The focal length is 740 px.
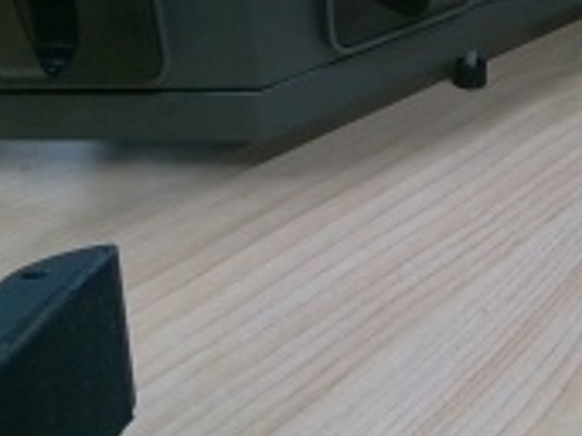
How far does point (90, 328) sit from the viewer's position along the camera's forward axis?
0.088m

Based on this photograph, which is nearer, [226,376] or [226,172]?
[226,376]

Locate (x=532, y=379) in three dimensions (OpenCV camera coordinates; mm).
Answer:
(65, 43, 190)

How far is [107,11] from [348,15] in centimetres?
7.9

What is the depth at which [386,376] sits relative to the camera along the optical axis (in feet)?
0.640

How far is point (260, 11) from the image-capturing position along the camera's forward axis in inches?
9.22

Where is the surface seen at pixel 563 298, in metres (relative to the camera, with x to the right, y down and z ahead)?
(0.082, 0.024, 0.214)

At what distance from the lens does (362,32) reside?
0.868 ft

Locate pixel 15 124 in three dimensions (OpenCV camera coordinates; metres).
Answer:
(-0.094, -0.032, 0.270)

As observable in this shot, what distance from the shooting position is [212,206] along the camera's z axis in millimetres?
263

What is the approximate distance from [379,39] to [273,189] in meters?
0.067

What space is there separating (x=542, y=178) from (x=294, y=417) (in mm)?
138

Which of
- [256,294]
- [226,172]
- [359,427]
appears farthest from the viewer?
[226,172]

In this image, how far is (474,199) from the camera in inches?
10.13

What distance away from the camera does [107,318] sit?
0.303 feet

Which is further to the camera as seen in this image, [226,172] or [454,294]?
[226,172]

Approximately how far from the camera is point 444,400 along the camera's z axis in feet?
0.614

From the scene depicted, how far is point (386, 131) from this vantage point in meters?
0.297

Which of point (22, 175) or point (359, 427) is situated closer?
point (359, 427)

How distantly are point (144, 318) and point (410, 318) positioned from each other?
76 mm

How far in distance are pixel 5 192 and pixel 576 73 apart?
9.74 inches

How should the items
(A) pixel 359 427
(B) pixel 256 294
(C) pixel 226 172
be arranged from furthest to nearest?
(C) pixel 226 172, (B) pixel 256 294, (A) pixel 359 427
